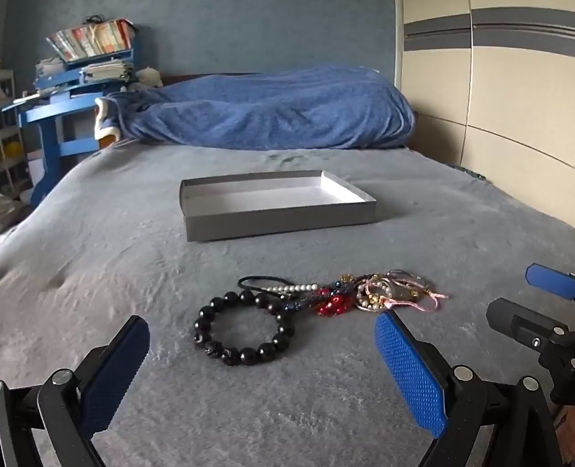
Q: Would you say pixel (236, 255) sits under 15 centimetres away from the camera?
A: No
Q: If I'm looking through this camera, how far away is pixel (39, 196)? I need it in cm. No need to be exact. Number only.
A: 128
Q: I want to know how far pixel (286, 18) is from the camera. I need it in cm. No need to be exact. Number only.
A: 155
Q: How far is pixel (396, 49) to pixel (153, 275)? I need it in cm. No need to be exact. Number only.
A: 239
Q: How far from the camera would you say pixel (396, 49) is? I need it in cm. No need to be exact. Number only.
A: 179
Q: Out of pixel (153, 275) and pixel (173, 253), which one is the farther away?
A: pixel (173, 253)
